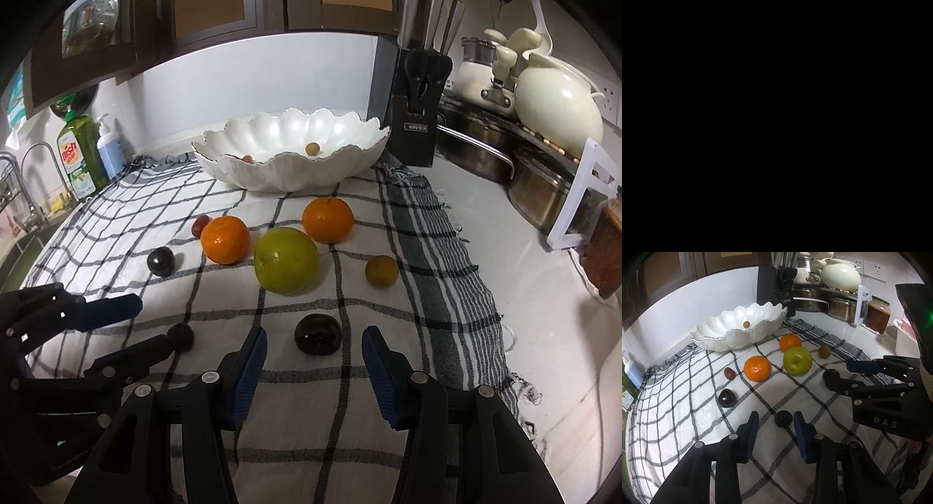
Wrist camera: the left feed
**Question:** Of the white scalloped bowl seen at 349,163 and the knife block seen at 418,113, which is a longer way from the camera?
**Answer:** The knife block.

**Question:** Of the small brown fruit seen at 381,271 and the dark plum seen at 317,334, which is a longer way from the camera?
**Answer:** The small brown fruit.

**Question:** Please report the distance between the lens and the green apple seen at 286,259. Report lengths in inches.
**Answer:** 6.1 inches.

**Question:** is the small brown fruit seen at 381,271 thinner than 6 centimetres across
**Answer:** Yes.

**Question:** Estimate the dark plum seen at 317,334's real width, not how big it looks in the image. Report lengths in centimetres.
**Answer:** 2.8 centimetres.

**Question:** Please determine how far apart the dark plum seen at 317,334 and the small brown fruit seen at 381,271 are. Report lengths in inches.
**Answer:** 2.7 inches.

